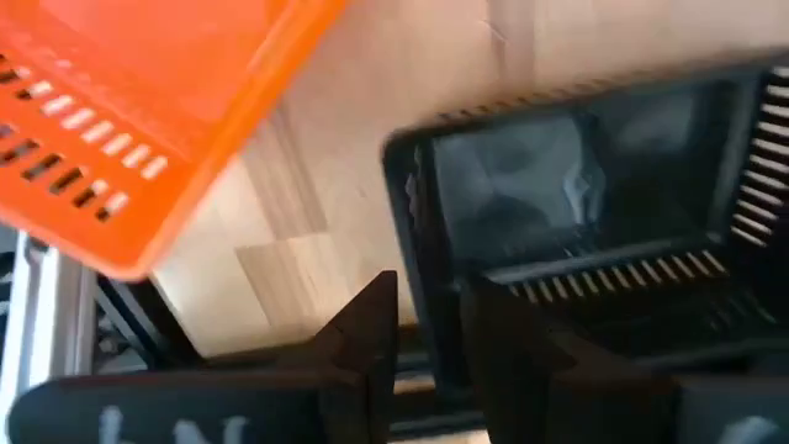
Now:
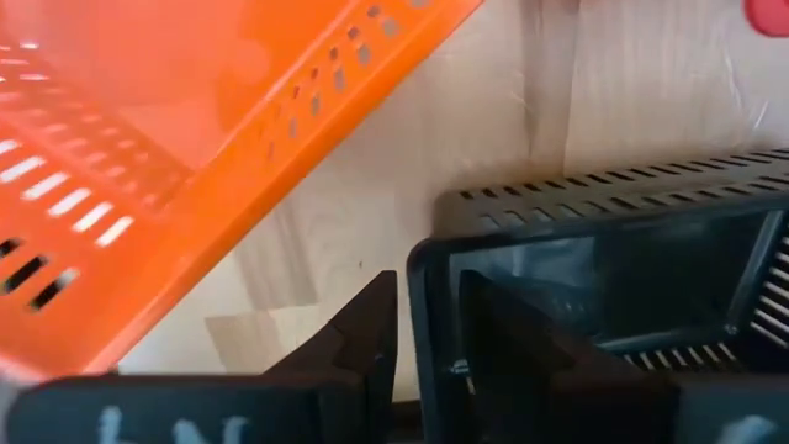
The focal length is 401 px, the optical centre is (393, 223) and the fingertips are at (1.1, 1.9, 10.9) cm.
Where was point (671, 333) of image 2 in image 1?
[653, 244]
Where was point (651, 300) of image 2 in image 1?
[631, 211]
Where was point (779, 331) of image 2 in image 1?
[763, 234]
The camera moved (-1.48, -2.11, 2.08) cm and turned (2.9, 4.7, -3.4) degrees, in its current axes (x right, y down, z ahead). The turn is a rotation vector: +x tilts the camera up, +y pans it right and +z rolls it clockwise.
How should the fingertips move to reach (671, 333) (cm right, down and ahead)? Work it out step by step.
Match in image 1: (653, 244)
Lens distortion: small
Without the rotation = (653, 244) rotated by (-2.9, -4.7, 3.4) degrees = (607, 277)
Parallax in x = 607 − 671 = -64 px
Pixels from centre = 607 − 393 = 214 px
Depth = (focal length × move right − pixels from centre × move ahead) ÷ parallax = (401 × (-1.48) − 214 × 2.08) ÷ (-64) = (-593.48 − 445.12) ÷ (-64) = -1038.6 ÷ (-64) = 16.2 cm
Right of the camera ≈ 11.4 cm
Down from the camera ≈ 4.5 cm
From the fingertips = (right, down, depth) − fingertips = (11.4, 4.5, 16.2) − (1.1, 1.9, 10.9) = (10.3, 2.6, 5.3) cm
Between the fingers? no
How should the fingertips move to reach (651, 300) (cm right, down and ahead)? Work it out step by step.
Match in image 1: (631, 211)
Lens distortion: small
Without the rotation = (631, 211) rotated by (-2.9, -4.7, 3.4) degrees = (588, 244)
Parallax in x = 588 − 651 = -63 px
Pixels from centre = 588 − 393 = 195 px
Depth = (focal length × move right − pixels from centre × move ahead) ÷ parallax = (401 × (-1.48) − 195 × 2.08) ÷ (-63) = (-593.48 − 405.6) ÷ (-63) = -999.08 ÷ (-63) = 15.9 cm
Right of the camera ≈ 10.4 cm
Down from the camera ≈ 3.1 cm
From the fingertips = (right, down, depth) − fingertips = (10.4, 3.1, 15.9) − (1.1, 1.9, 10.9) = (9.3, 1.2, 5.0) cm
Between the fingers? no
